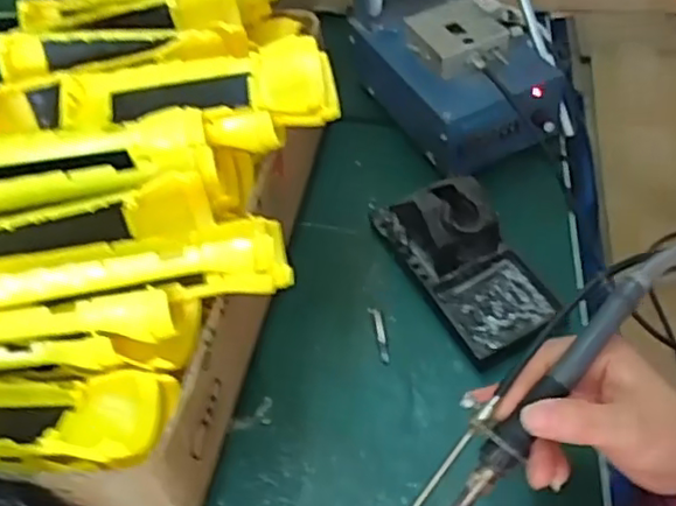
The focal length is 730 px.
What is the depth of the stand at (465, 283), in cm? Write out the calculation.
Opposite edges: (415, 192), (520, 345)
Physical size ≈ 13.0 cm
Size in the image = sqrt((520 - 415)^2 + (345 - 192)^2) = 186 px
Distance from the camera = focal length * physical size / size in the image = 730 * 13.0 / 186 = 51.0 cm
